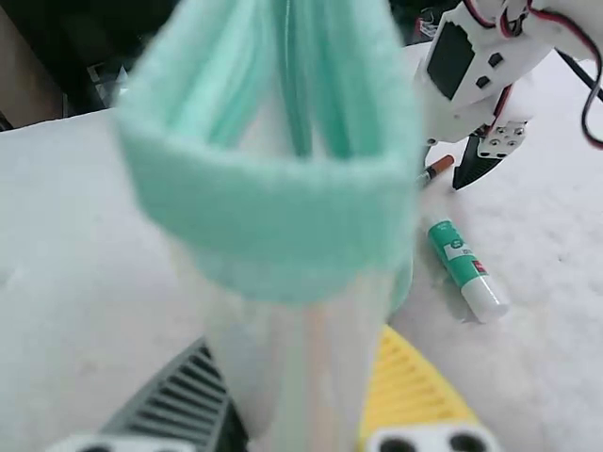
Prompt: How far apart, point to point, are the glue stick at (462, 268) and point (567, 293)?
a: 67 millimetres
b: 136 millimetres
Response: a

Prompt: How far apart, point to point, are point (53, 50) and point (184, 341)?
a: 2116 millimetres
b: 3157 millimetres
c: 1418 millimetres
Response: c

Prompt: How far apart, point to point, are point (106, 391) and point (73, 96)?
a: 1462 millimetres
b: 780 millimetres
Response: a

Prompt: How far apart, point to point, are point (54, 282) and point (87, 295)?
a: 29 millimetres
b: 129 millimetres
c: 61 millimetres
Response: a

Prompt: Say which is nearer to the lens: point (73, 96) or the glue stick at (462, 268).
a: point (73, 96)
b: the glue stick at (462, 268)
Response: b

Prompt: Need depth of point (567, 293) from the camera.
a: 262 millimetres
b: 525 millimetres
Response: a

